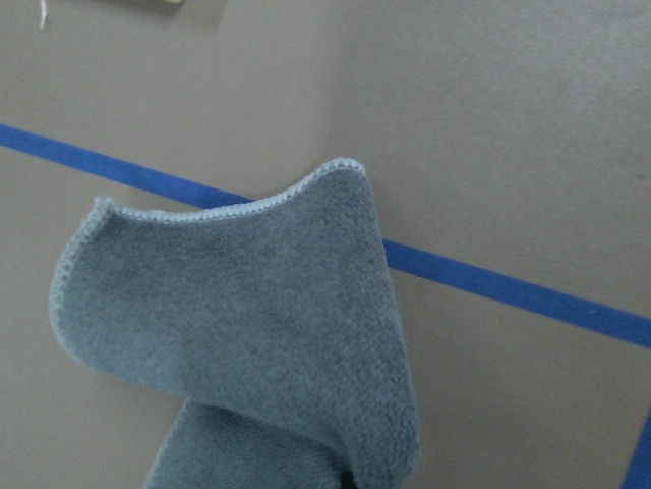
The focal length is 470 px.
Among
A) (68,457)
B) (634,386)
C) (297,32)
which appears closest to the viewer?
(634,386)

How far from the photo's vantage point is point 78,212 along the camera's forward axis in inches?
8.58

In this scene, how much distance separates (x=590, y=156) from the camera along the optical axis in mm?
169

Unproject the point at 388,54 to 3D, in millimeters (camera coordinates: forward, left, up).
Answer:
(185, -24, 74)

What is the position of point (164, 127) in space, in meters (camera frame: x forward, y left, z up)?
(0.208, 0.072, 0.051)

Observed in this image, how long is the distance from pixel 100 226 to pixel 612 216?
0.652ft

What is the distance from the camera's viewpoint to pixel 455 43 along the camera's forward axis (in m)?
0.179

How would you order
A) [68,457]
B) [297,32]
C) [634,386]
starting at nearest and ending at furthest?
[634,386], [297,32], [68,457]

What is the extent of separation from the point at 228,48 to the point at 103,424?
0.582 ft

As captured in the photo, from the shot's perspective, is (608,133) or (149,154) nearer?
(608,133)

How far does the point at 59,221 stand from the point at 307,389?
0.144 meters

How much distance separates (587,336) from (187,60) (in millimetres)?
195

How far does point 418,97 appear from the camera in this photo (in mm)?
182

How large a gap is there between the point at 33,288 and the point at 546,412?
230 millimetres

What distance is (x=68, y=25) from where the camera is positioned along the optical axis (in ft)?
0.718

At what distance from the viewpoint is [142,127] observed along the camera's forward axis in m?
0.210

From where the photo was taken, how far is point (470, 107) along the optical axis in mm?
178

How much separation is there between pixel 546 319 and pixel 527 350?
0.045ft

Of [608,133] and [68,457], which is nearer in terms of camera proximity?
[608,133]

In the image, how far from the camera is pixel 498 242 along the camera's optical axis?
0.176m

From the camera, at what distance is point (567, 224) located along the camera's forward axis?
0.171 metres

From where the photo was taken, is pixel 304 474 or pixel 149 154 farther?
pixel 149 154

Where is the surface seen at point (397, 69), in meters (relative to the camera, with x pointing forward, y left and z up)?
(0.184, -0.028, 0.068)
